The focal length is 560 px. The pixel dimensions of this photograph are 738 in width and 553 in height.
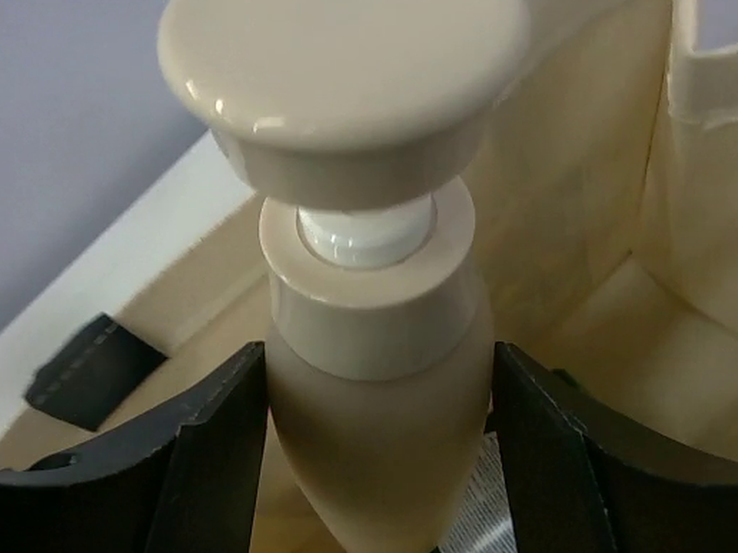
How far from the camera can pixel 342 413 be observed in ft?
0.382

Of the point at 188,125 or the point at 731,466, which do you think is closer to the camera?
the point at 731,466

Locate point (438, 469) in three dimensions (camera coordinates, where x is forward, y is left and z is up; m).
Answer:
(0.134, -0.017, -0.047)

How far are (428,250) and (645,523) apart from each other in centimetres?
5.4

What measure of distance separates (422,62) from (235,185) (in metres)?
0.578

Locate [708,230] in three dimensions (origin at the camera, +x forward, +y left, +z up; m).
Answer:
(0.251, -0.156, 0.021)

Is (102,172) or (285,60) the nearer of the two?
(285,60)

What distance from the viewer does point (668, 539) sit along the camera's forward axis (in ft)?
0.179

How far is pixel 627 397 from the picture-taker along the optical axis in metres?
0.321

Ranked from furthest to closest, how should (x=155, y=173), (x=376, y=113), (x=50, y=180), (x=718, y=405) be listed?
(x=155, y=173)
(x=50, y=180)
(x=718, y=405)
(x=376, y=113)

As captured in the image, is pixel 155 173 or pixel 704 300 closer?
pixel 704 300

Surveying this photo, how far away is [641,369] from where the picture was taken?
1.068 ft

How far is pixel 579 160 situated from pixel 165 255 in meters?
0.481

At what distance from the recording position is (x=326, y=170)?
67 mm

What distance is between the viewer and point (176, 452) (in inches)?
3.24

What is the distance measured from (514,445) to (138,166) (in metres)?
0.690

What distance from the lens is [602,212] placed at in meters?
0.297

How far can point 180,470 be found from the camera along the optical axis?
0.083 metres

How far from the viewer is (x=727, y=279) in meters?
0.271

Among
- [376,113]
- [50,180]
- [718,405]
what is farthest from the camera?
[50,180]

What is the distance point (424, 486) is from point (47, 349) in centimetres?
61.1

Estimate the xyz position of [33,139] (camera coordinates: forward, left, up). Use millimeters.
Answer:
(624, 369, 151)
